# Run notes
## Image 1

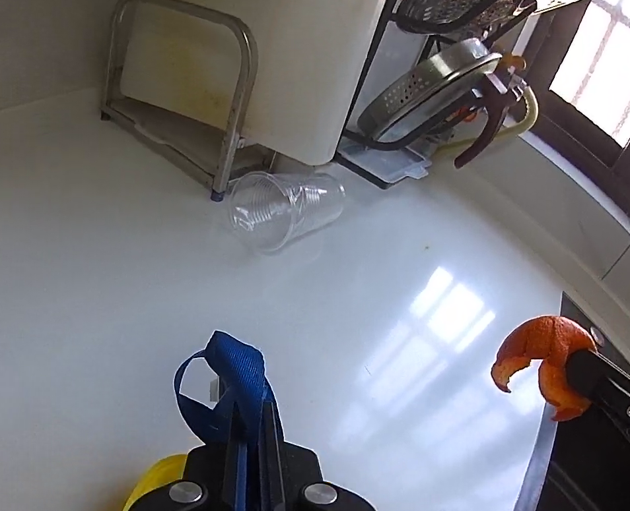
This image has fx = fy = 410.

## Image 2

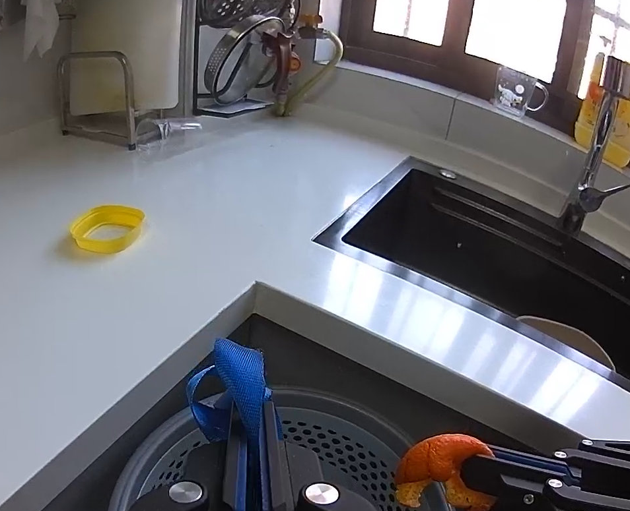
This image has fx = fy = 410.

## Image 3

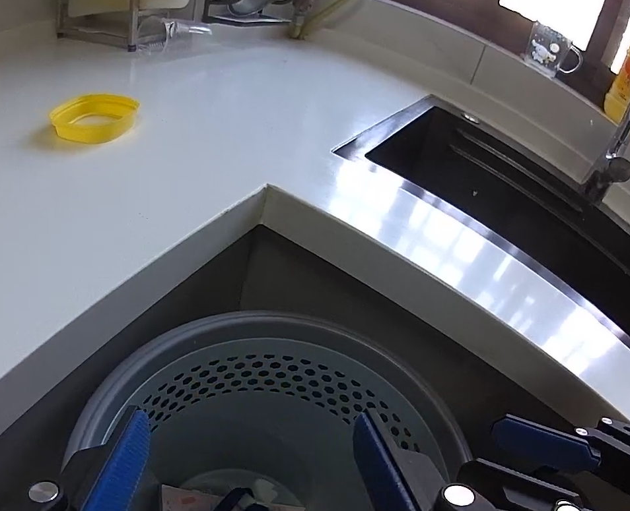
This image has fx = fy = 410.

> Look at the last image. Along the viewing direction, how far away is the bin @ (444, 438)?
26.1 centimeters
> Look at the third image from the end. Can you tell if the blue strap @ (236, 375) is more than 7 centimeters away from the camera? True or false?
True
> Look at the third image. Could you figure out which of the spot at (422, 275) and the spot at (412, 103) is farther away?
The spot at (412, 103)
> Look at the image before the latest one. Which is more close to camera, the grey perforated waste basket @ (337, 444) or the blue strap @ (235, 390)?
The blue strap
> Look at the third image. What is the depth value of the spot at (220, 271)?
30.3 centimeters
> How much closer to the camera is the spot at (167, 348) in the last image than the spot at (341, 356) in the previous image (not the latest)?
11.4 centimeters
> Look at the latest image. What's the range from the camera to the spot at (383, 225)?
29.3 centimeters
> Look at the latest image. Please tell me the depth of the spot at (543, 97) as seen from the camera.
64.3 centimeters
